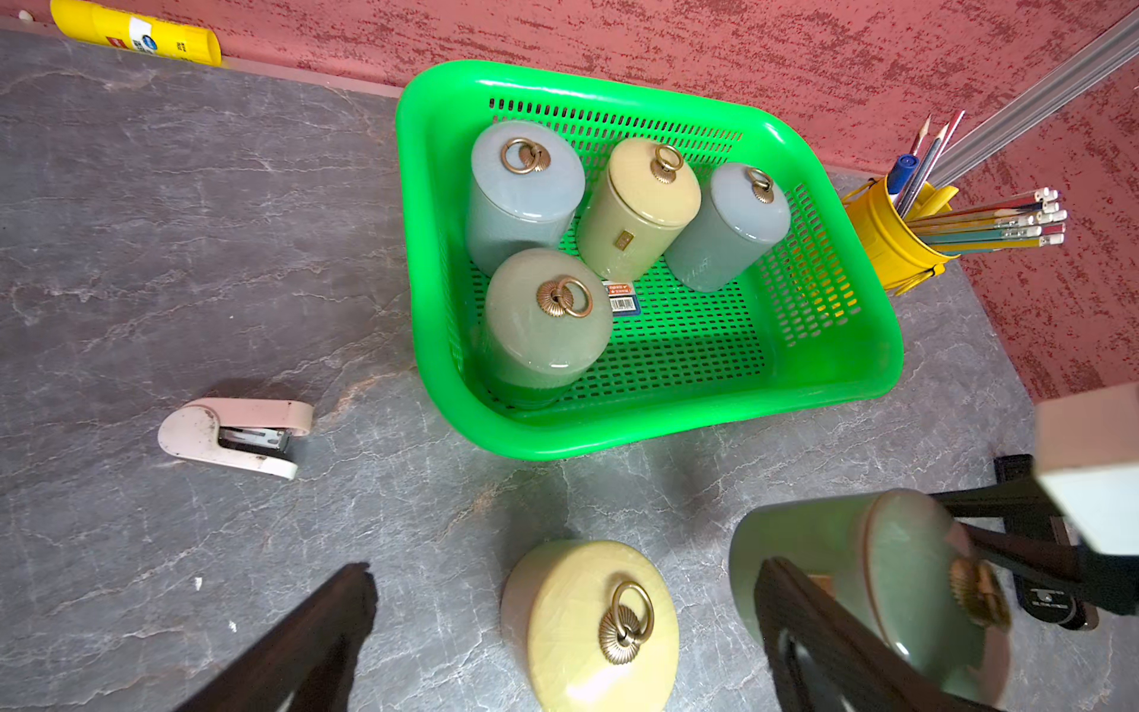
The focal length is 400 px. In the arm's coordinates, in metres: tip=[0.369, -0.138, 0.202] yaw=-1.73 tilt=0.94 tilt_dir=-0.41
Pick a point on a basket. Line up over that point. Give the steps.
Basket: at (785, 342)
Going straight down, the gripper lands at: (473, 561)
Gap right in the picture ≈ 0.288 m
Gap up in the picture ≈ 0.180 m
Picture right, in the arm's axes = (cos(yaw), sin(yaw)) = (cos(-1.73), sin(-1.73)) = (-0.159, -0.987)
Picture up, in the arm's axes = (-sin(yaw), cos(yaw)) = (0.987, -0.159)
Move = gap right * picture right + gap up * picture up = 0.288 * (-0.159, -0.987) + 0.180 * (0.987, -0.159) = (0.132, -0.313) m
New position = tip + move = (0.369, -0.138) + (0.132, -0.313) = (0.501, -0.451) m
Length of the move = sqrt(0.132^2 + (-0.313)^2) = 0.340 m
Lined up before moving (within 0.02 m)? 0.340 >= 0.02, so no
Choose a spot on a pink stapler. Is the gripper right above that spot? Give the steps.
Pink stapler: at (219, 431)
Going straight down, the gripper lands at: (473, 561)
Gap right in the picture ≈ -0.149 m
Gap up in the picture ≈ 0.064 m
Picture right, in the arm's axes = (cos(yaw), sin(yaw)) = (cos(-1.73), sin(-1.73)) = (-0.159, -0.987)
Picture up, in the arm's axes = (-sin(yaw), cos(yaw)) = (0.987, -0.159)
Move = gap right * picture right + gap up * picture up = -0.149 * (-0.159, -0.987) + 0.064 * (0.987, -0.159) = (0.087, 0.137) m
New position = tip + move = (0.369, -0.138) + (0.087, 0.137) = (0.456, -0.001) m
Length of the move = sqrt(0.087^2 + 0.137^2) = 0.162 m
Lined up (within 0.02 m)? 0.162 >= 0.02, so no
